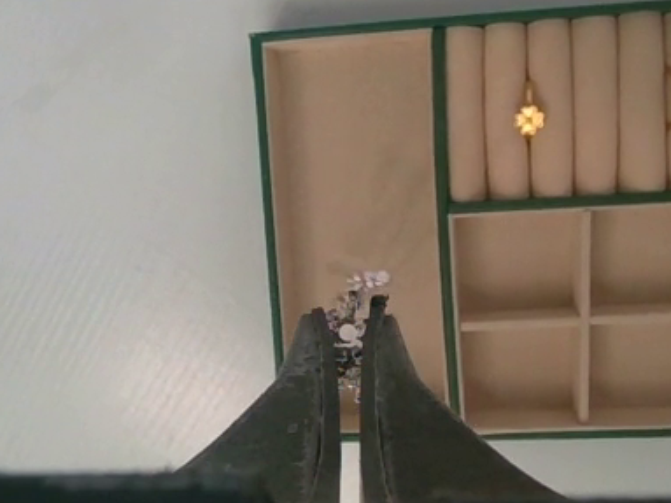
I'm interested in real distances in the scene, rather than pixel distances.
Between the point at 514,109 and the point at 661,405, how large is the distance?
0.125 m

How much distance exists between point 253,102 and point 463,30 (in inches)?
3.40

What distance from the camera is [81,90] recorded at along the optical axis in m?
0.308

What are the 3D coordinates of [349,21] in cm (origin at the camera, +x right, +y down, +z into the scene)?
(0.6, -8.8, 28.7)

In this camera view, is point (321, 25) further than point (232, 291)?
No

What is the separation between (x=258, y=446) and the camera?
8.3 cm

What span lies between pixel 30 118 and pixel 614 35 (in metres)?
0.230

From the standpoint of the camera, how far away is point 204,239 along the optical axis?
1.015ft

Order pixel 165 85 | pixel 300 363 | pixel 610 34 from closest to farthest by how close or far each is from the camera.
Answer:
pixel 300 363 → pixel 610 34 → pixel 165 85

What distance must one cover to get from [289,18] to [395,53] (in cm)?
4.4

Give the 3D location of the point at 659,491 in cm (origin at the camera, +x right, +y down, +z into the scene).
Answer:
(12.8, 9.5, 29.4)

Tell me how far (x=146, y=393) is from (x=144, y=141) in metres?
0.106

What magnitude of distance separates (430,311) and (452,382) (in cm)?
2.9

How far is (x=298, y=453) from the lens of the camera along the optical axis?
0.267 ft

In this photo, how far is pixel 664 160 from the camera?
0.856ft

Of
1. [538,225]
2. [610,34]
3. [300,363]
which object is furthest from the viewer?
[538,225]

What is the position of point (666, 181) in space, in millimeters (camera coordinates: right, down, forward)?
(117, -25, 262)

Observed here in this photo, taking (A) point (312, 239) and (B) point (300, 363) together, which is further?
(A) point (312, 239)

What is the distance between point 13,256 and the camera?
32.4 centimetres

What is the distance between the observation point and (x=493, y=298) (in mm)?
287

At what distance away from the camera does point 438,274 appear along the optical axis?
29.1 centimetres

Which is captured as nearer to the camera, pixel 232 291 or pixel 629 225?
pixel 629 225

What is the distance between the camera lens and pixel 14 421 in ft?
1.101
